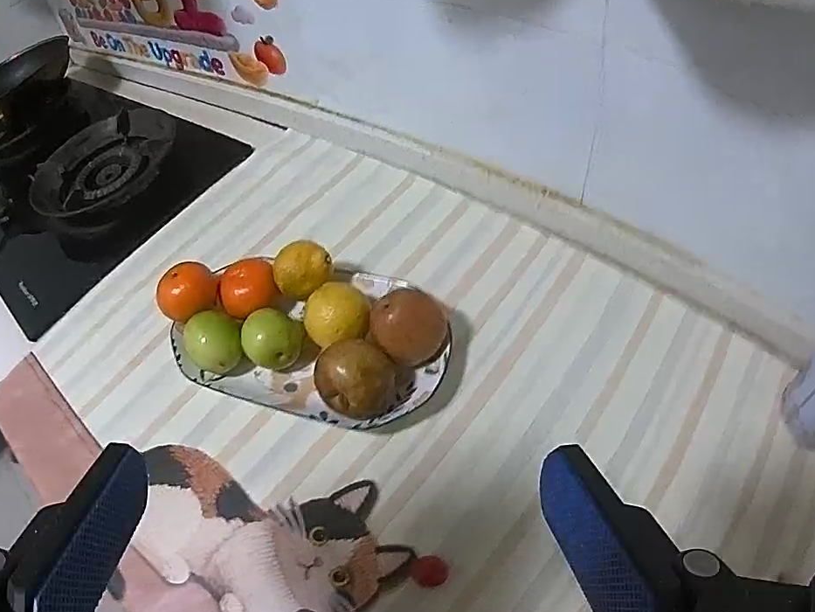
Q: Edge to edge, how wide is the green apple @ (269, 337)?
A: 5.4 cm
Q: Find the real distance, not the image one, between the green apple @ (269, 337) and the orange @ (187, 289).
A: 9.5 cm
Q: Camera distance of the green apple @ (269, 337)?
A: 46.9 cm
